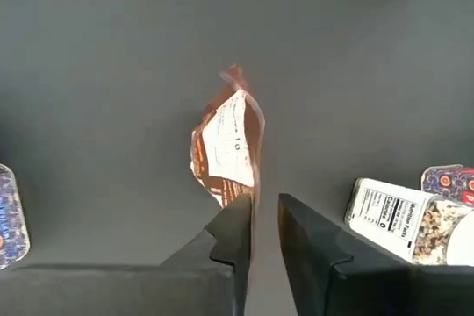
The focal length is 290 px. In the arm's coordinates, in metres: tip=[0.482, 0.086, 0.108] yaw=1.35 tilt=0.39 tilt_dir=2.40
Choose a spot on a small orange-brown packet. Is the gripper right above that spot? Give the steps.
Small orange-brown packet: at (229, 140)
Spot straight below the gripper: (225, 184)
Offset right in the image ≈ -0.011 m
Offset up in the image ≈ 0.027 m
Image right, in the arm's axes = (cos(yaw), sin(yaw)) = (cos(1.35), sin(1.35)) = (0.219, 0.976)
Image up, in the arm's axes = (-sin(yaw), cos(yaw)) = (-0.976, 0.219)
Move = offset right × image right + offset up × image up = -0.011 × (0.219, 0.976) + 0.027 × (-0.976, 0.219) = (-0.029, -0.005) m
Target = tip + move = (0.482, 0.086) + (-0.029, -0.005) = (0.453, 0.081) m
Distance to move = √((-0.029)² + (-0.005)²) = 0.029 m
Lined up (within 0.02 m)? 0.029 ≥ 0.02, so no
